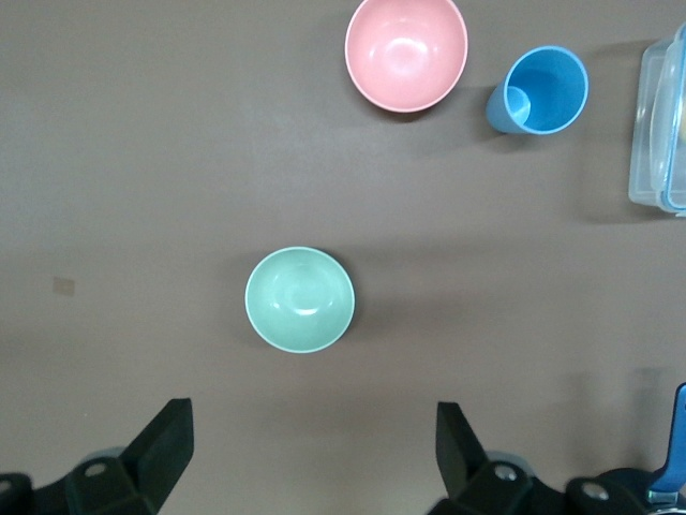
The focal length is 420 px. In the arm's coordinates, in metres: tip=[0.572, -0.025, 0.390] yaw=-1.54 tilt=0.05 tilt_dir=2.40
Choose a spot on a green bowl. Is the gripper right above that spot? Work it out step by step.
Green bowl: pixel (298, 290)
Going straight down, the gripper lands at: (345, 258)
Offset right in the picture ≈ -0.063 m
Offset up in the picture ≈ -0.041 m
Picture right, in the arm's axes = (cos(yaw), sin(yaw)) = (cos(-1.54), sin(-1.54)) = (0.031, -1.000)
Picture up, in the arm's axes = (-sin(yaw), cos(yaw)) = (1.000, 0.031)
Move = offset right · picture right + offset up · picture up = -0.063 · (0.031, -1.000) + (-0.041) · (1.000, 0.031) = (-0.043, 0.062) m
Goal = tip + move = (0.572, -0.025) + (-0.043, 0.062) = (0.529, 0.037) m
Length of the move = √((-0.043)² + 0.062²) = 0.075 m
Lined up (within 0.02 m)? 0.075 ≥ 0.02, so no
